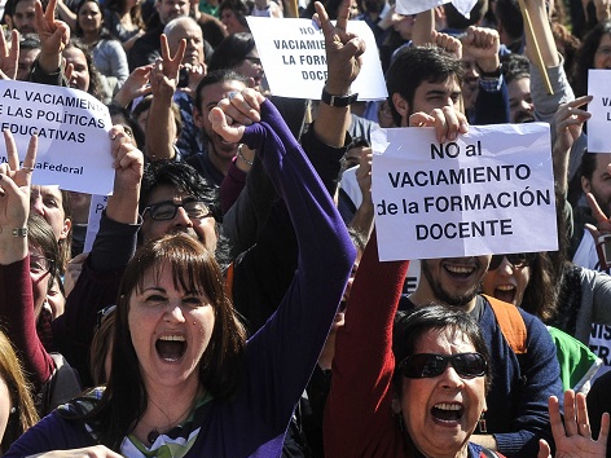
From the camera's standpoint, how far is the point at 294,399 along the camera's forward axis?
11.5ft

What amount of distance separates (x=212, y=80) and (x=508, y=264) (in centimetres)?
210

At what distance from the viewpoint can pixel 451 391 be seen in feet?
11.9

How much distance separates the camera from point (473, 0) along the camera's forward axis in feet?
20.4

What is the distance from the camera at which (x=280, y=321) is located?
355 centimetres

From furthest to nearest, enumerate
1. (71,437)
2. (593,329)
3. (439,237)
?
(593,329)
(439,237)
(71,437)

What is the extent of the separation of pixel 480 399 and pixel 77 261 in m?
2.30

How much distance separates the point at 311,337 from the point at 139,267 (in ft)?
1.35

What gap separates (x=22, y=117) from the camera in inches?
225

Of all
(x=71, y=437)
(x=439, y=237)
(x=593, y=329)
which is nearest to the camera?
(x=71, y=437)

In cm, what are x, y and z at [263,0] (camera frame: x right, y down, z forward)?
(-29, -157, 1108)

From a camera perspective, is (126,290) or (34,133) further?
(34,133)

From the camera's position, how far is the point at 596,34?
27.8ft

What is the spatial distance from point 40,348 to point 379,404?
1.13 m

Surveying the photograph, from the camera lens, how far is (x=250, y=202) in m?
4.88

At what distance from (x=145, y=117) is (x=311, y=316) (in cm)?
408

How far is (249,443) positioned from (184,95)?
524 cm

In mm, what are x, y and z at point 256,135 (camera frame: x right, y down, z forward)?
(-112, -215, 3697)

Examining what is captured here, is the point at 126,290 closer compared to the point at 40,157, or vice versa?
the point at 126,290

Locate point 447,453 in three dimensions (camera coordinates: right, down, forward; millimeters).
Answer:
(320, 507, 3627)

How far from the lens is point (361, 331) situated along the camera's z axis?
364 cm

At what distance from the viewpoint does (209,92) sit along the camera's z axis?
6.82 metres

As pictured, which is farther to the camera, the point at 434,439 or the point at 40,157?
the point at 40,157
